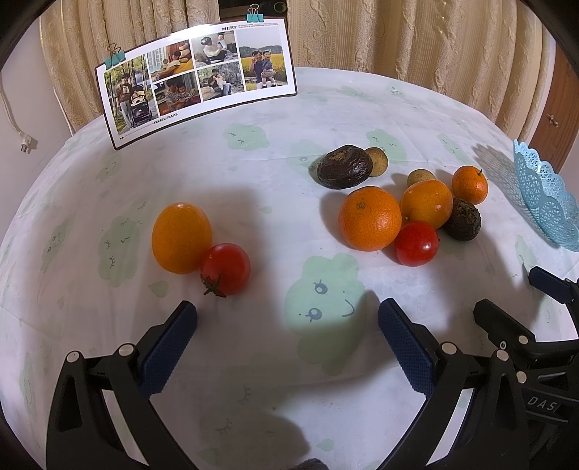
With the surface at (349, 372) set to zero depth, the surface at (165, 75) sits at 11.7 cm.
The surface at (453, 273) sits 12.1 cm from the camera.
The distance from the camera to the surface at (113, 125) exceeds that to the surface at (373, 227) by 10.1 cm.
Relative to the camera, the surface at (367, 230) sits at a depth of 11.4 cm.
